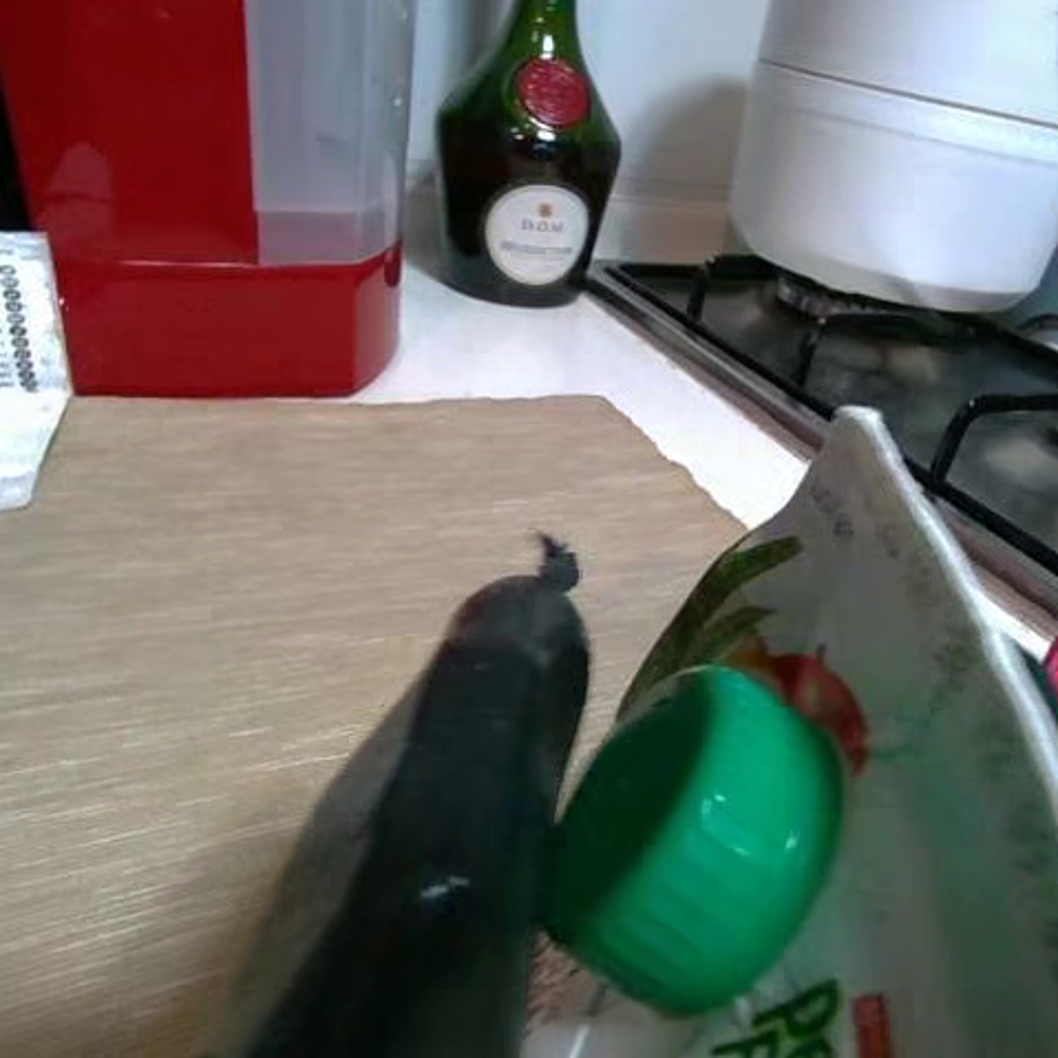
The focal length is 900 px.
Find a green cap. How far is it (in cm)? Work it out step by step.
Position in the image: (699, 829)
Endpoints: (604, 975), (791, 710)
Size in pixels = sqrt((791 - 604)^2 + (975 - 710)^2) = 324 px
Real size ≈ 2.6 cm
Depth = focal length * real size / size in pixels = 900 * 2.6 / 324 = 7.2 cm
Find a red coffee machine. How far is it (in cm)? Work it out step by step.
Position in the image: (213, 144)
Endpoints: (27, 197), (400, 197)
Size in pixels = 400 - 27 = 373 px
Real size ≈ 12.6 cm
Depth = focal length * real size / size in pixels = 900 * 12.6 / 373 = 30.4 cm
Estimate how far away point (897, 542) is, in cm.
7.2
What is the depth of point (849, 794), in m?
0.072
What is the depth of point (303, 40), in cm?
28.5
